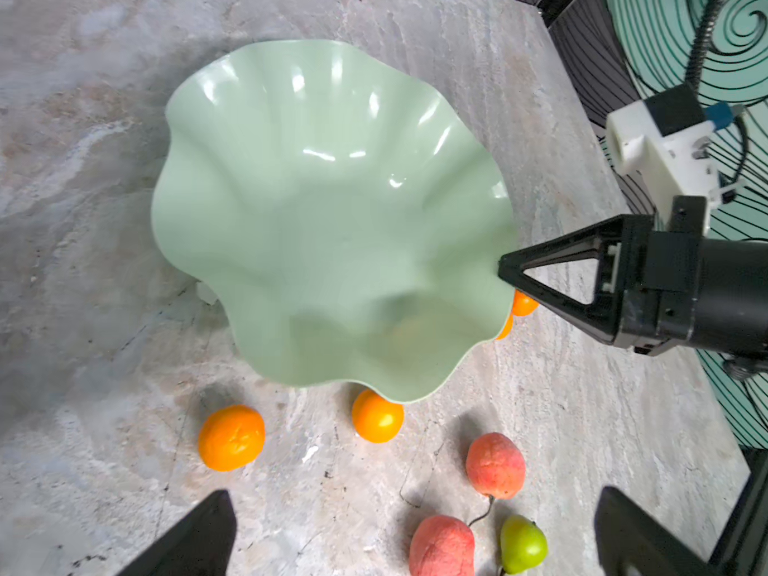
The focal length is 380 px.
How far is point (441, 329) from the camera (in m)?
0.26
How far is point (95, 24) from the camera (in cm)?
24.2
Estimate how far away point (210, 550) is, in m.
0.08
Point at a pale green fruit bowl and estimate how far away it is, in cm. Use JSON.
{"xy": [332, 209], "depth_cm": 28.6}
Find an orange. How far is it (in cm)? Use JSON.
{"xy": [231, 432], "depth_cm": 19.0}
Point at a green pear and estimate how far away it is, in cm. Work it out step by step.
Position in the image: (522, 537)
Edge pixels: (500, 545), (546, 542)
Apparent span = √((546 - 500)² + (545 - 542)²) = 46 px
Real span ≈ 3.3 cm
Depth = focal length · real span / apparent span = 380 · 3.3 / 46 = 27.3 cm
